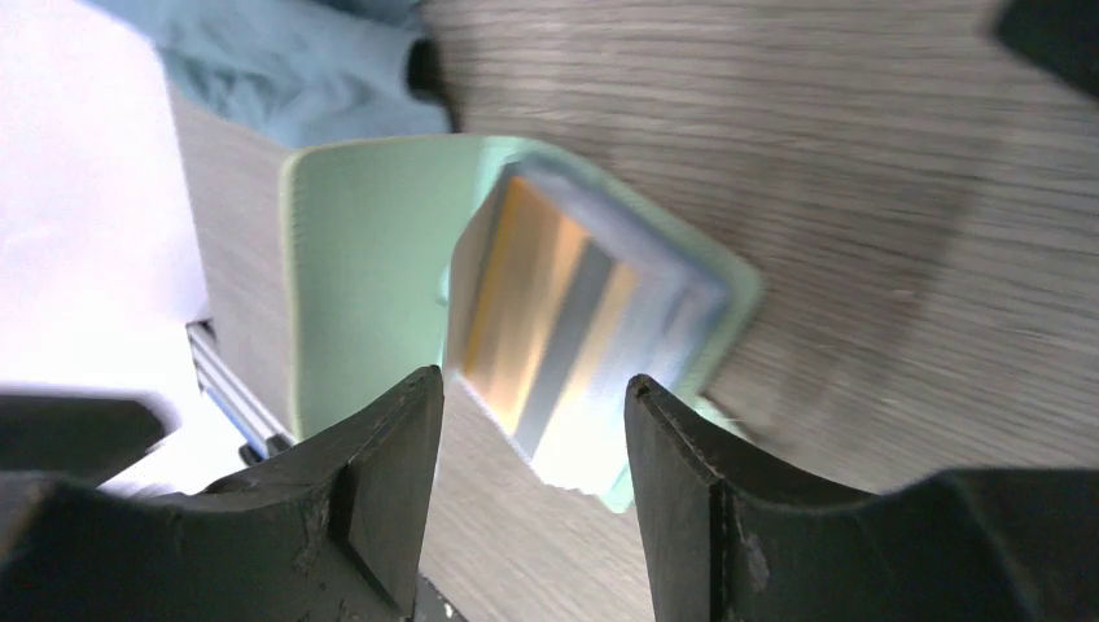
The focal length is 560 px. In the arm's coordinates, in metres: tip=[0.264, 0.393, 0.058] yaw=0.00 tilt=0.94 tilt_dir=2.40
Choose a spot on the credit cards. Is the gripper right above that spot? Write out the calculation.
Credit cards: pixel (572, 318)
Where the gripper would land: (584, 364)
Error right in the picture ≈ -0.004 m
Error up in the picture ≈ 0.014 m
Picture right, in the arm's axes = (cos(yaw), sin(yaw)) = (cos(0.00), sin(0.00)) = (1.000, 0.000)
Picture up, in the arm's axes = (-sin(yaw), cos(yaw)) = (0.000, 1.000)
Move = error right × picture right + error up × picture up = -0.004 × (1.000, 0.000) + 0.014 × (0.000, 1.000) = (-0.004, 0.014) m
Goal = tip + move = (0.264, 0.393) + (-0.004, 0.014) = (0.260, 0.407) m
Length of the move = √((-0.004)² + 0.014²) = 0.015 m
Lined up (within 0.02 m)? 0.015 < 0.02, so yes
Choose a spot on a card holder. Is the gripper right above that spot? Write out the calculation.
Card holder: pixel (370, 280)
Where the gripper would land: (584, 364)
Error right in the picture ≈ -0.046 m
Error up in the picture ≈ 0.025 m
Picture right, in the arm's axes = (cos(yaw), sin(yaw)) = (cos(0.00), sin(0.00)) = (1.000, 0.000)
Picture up, in the arm's axes = (-sin(yaw), cos(yaw)) = (0.000, 1.000)
Move = error right × picture right + error up × picture up = -0.046 × (1.000, 0.000) + 0.025 × (0.000, 1.000) = (-0.046, 0.025) m
Goal = tip + move = (0.264, 0.393) + (-0.046, 0.025) = (0.218, 0.418) m
Length of the move = √((-0.046)² + 0.025²) = 0.052 m
Lined up (within 0.02 m)? 0.052 ≥ 0.02, so no
